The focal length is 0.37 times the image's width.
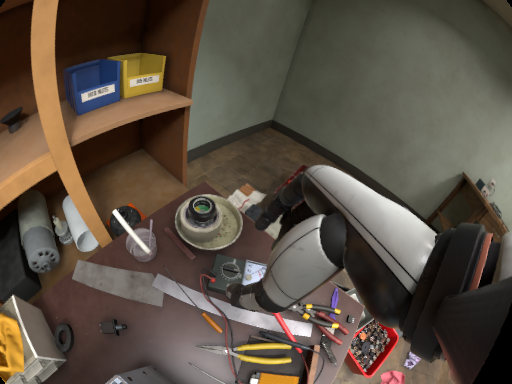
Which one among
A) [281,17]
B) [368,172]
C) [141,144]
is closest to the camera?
[141,144]

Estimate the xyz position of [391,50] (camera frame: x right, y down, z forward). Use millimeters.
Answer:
(1165, -1216, 1012)

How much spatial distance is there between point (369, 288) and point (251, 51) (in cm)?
147.0

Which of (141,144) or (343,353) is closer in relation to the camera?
(343,353)

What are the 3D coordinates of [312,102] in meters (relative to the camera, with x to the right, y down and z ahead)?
(0.565, -0.896, 1.704)

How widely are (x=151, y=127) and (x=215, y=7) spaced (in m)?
0.731

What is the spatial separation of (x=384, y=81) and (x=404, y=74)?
21.3 centimetres

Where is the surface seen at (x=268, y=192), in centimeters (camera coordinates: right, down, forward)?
(8.5, 0.3, 128.6)

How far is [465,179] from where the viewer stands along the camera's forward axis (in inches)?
39.18

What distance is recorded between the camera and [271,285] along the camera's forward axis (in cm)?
11.4

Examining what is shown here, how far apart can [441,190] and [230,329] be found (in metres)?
2.160

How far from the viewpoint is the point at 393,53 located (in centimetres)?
101.6

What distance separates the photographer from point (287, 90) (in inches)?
70.12

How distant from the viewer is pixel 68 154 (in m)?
0.251

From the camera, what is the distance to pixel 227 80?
44.20 inches

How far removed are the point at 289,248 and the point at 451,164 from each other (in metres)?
2.101

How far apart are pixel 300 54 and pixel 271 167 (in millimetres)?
1201

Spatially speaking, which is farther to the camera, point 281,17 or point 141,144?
point 281,17

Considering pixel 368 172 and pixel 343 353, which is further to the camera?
pixel 368 172

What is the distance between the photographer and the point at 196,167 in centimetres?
128.8

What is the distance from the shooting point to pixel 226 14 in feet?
2.389

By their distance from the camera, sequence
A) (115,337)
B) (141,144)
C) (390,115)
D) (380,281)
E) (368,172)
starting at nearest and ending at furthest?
(380,281) < (115,337) < (141,144) < (390,115) < (368,172)

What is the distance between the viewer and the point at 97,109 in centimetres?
36.8
